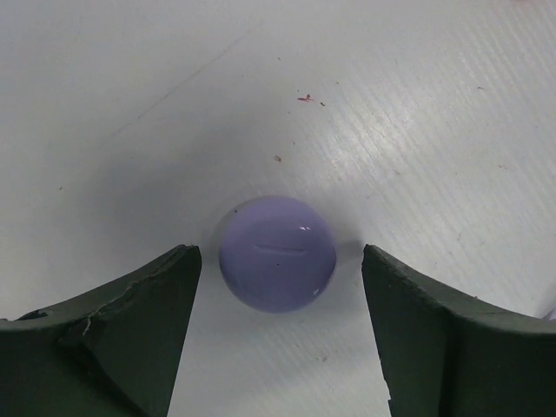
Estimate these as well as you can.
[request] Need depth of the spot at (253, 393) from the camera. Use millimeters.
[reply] 167 millimeters
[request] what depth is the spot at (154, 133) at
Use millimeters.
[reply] 145 millimeters
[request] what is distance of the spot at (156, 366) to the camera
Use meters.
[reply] 0.105 meters
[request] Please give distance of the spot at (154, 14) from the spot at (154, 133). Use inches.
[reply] 1.9 inches
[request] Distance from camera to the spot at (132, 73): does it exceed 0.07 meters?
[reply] yes
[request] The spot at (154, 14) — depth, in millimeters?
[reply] 136 millimeters
